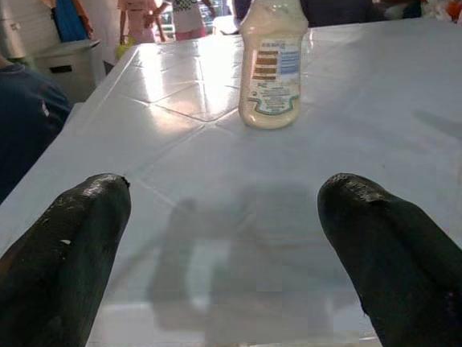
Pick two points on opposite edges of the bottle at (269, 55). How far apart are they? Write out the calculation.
Real size: about 5.2 cm
Edges: (243, 55), (301, 56)
Size in the image = sqrt((301 - 243)^2 + (56 - 55)^2) = 58 px
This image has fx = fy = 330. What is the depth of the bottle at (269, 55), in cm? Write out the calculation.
Distance from the camera = focal length * real size / size in the image = 330 * 5.2 / 58 = 29.6 cm
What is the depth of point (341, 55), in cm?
55.0
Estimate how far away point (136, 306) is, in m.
0.18
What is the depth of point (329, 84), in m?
0.44
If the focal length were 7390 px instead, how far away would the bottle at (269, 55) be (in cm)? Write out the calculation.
Distance from the camera = focal length * real size / size in the image = 7390 * 5.2 / 58 = 662.6 cm
